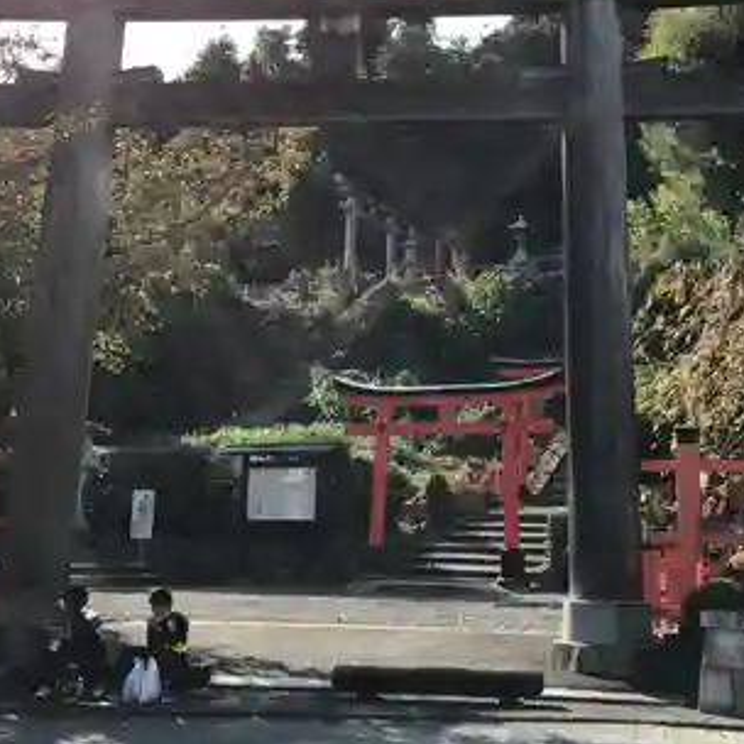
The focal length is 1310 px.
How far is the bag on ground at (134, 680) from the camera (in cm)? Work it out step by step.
Opposite edges: (137, 655), (130, 704)
Physical span ≈ 38.9 cm
Span in pixels = √((137 - 130)² + (704 - 655)²) = 49 px
Depth = focal length · physical span / span in pixels = 1310 · 38.9 / 49 = 1040.0 cm
